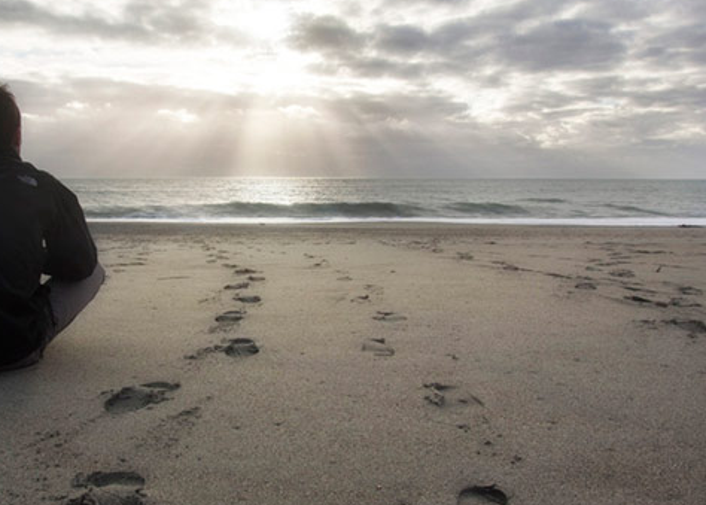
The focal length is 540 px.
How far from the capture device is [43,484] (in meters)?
1.66

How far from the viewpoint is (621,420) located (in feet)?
7.42

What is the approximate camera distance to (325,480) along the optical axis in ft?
5.78

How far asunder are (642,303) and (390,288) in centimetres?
196

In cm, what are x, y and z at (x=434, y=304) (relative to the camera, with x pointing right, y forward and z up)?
(61, 419, -40)

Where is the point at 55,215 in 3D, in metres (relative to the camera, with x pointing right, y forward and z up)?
(-1.43, 2.47, 0.18)

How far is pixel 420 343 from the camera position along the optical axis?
3190mm

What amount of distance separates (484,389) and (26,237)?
7.25ft

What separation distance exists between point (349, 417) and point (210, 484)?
0.68 meters

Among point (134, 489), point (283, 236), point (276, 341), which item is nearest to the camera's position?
point (134, 489)

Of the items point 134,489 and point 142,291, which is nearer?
point 134,489

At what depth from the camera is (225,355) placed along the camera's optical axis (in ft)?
9.55

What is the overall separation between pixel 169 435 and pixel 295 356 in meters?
0.99

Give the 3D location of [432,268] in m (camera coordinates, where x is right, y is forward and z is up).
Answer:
(0.86, 6.02, -0.18)

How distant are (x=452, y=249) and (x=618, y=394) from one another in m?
5.78

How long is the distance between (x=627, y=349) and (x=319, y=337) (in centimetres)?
176

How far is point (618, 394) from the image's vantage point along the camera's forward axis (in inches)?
99.7

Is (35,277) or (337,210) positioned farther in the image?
(337,210)

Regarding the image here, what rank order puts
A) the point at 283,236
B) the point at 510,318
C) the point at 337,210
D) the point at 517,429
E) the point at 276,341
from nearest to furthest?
the point at 517,429 < the point at 276,341 < the point at 510,318 < the point at 283,236 < the point at 337,210

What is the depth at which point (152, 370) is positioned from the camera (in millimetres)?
2681

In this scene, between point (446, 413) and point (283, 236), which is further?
point (283, 236)

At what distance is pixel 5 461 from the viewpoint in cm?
179

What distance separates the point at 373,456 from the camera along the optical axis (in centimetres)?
192
